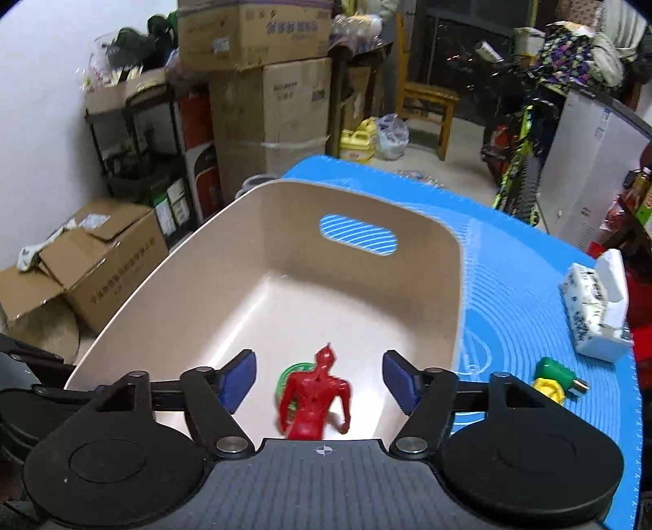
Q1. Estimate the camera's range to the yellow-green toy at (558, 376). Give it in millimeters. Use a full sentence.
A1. The yellow-green toy at (558, 376) has a depth from the camera of 253 millimeters.

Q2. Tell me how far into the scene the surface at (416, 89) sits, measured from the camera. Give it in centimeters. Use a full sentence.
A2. Measured from the camera, the surface at (416, 89) is 154.8 centimeters away.

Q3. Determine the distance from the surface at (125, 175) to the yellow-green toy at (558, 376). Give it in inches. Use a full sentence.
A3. Measured point to point, the surface at (125, 175) and the yellow-green toy at (558, 376) are 49.9 inches apart.

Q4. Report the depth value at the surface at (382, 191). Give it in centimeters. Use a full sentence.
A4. The range from the camera to the surface at (382, 191) is 51.7 centimeters.

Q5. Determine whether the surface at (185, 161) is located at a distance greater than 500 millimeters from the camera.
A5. Yes.

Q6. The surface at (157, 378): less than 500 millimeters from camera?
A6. Yes.

